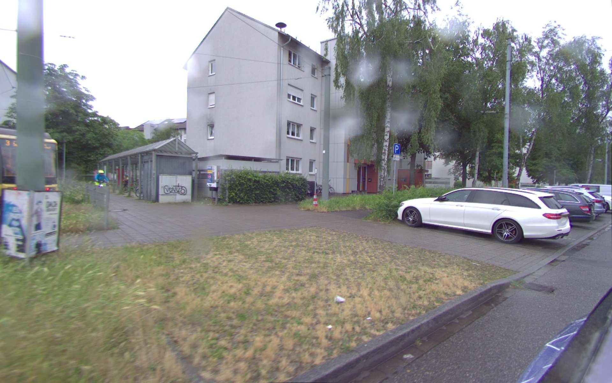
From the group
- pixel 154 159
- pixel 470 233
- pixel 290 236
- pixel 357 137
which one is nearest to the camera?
pixel 290 236

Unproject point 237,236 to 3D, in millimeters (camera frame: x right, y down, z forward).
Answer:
(-1612, 1158, 7895)

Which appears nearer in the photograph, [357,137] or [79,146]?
[357,137]

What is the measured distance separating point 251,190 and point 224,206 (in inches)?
75.2

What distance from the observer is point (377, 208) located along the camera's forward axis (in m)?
12.1

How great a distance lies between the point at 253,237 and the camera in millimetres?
7803

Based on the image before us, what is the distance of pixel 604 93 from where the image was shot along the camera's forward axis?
31.1m

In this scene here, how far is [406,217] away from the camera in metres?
11.2

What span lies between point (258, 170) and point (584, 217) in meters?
14.0

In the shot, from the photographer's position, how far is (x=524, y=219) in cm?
846

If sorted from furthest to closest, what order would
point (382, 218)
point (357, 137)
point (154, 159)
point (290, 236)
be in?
point (357, 137) → point (154, 159) → point (382, 218) → point (290, 236)

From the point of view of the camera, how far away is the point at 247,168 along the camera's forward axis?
15813 millimetres

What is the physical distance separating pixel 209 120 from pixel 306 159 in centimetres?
898

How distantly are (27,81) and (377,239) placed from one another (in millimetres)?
7251

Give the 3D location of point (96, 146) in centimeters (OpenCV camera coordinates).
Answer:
(-2232, -432, 3434)

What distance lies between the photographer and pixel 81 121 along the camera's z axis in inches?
1442

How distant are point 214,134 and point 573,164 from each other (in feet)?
232

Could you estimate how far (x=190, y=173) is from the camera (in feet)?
55.6

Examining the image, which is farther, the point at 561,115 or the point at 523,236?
the point at 561,115

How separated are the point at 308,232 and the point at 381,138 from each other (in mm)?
12014

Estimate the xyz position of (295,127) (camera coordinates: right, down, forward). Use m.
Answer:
(-0.47, -4.55, 24.95)

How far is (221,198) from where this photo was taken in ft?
51.4

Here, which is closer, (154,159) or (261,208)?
(261,208)
